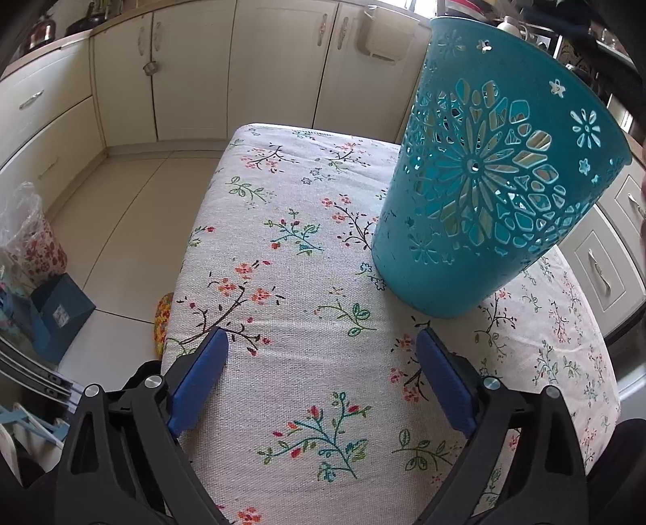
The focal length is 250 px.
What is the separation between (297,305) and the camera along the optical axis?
139 millimetres

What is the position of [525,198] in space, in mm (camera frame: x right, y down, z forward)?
(82, -25, 72)

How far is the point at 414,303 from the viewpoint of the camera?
15.2 cm

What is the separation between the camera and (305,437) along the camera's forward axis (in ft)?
0.31

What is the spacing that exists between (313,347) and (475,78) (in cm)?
14.5

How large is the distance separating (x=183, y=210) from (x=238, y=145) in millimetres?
645

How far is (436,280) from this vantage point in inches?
5.16

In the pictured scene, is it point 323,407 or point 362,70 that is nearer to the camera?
point 323,407

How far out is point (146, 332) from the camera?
482mm

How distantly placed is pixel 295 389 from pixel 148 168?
1.19 m

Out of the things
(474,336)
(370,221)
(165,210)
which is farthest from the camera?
(165,210)

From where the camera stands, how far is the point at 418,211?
120 mm

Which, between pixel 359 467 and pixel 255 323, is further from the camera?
pixel 255 323

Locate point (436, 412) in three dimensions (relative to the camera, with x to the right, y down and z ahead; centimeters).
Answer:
(6.5, 8.5, 11.0)

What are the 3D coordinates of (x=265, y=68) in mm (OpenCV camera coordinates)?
(-218, -744, 723)

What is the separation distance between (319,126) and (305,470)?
1092mm

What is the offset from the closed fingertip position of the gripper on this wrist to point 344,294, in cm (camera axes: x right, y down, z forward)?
(1.4, -1.5, 2.1)

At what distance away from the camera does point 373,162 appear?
27.2 cm

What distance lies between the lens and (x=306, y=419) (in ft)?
0.33

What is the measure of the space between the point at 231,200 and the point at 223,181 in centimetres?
2.8

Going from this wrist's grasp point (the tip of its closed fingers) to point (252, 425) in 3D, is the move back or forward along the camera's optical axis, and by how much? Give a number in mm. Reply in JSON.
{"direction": "back", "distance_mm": 38}

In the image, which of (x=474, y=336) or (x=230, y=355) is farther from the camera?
(x=474, y=336)

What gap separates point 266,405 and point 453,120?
0.15m

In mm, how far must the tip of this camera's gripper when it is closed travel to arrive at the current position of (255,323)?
35

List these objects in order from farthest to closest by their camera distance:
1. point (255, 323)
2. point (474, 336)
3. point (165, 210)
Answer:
point (165, 210) → point (474, 336) → point (255, 323)

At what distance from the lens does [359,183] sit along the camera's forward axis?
0.23 metres

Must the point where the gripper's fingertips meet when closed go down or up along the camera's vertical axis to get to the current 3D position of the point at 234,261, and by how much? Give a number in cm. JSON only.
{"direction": "up", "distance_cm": 3.5}
